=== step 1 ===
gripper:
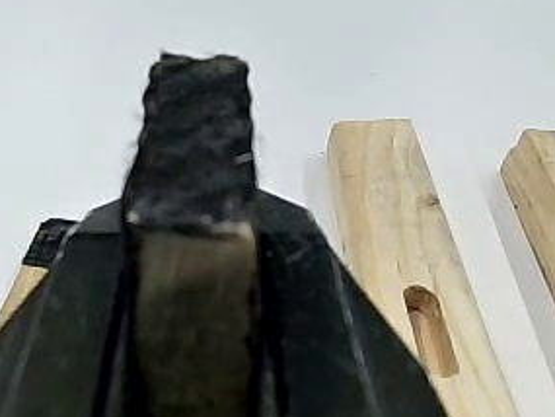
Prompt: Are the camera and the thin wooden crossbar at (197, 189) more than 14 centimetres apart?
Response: Nope.

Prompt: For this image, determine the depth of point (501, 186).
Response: 25.4 centimetres.

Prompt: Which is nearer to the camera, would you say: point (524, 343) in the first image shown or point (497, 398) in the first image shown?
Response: Point (497, 398) in the first image shown.

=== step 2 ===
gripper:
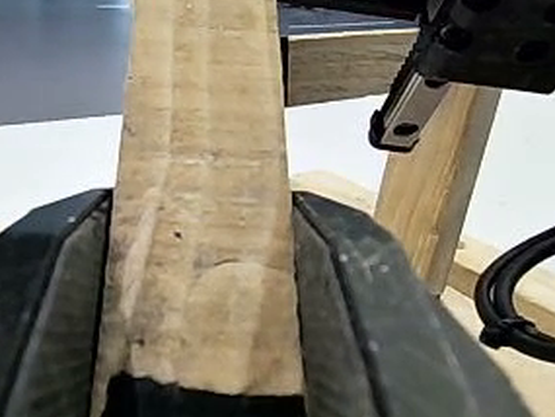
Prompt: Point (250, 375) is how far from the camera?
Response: 7.9 centimetres.

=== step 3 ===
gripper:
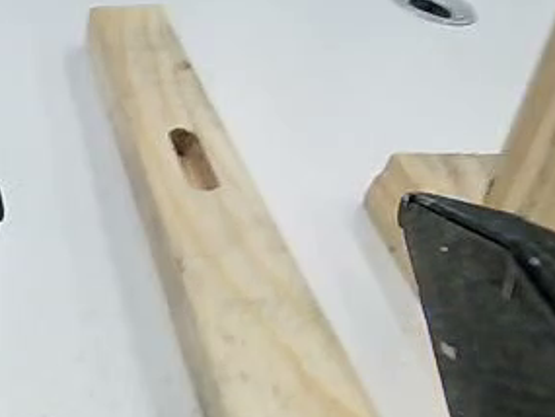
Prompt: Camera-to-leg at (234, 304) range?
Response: 15.3 centimetres.

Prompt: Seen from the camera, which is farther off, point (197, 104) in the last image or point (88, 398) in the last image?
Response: Point (197, 104) in the last image.

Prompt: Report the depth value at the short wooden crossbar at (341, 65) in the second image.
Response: 20.8 centimetres.

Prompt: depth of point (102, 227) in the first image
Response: 7.5 centimetres.

